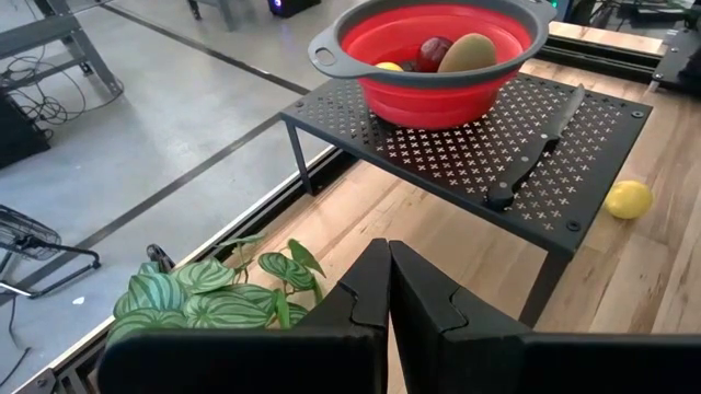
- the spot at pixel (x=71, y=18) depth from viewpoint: 242 cm
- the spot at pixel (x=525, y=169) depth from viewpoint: 29 cm
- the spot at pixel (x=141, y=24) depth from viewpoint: 364 cm
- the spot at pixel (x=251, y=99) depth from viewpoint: 241 cm
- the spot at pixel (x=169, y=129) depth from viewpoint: 227 cm
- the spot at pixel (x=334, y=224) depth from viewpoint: 46 cm
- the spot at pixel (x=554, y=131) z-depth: 32 cm
